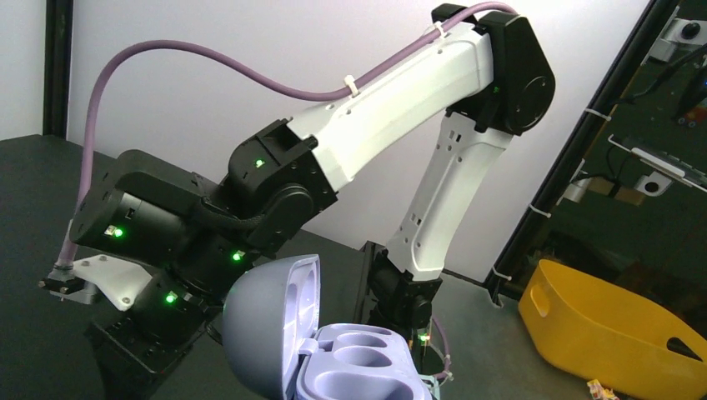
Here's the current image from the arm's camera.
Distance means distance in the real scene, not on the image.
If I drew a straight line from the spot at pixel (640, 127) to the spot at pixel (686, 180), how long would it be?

0.143 m

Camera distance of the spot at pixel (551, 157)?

0.699 m

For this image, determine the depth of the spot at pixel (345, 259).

0.708 m

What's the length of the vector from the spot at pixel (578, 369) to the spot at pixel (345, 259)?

0.442 m

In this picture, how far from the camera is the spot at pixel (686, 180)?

0.551 m

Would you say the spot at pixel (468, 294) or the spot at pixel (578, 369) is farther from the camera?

the spot at pixel (468, 294)

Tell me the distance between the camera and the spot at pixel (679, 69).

0.607 m

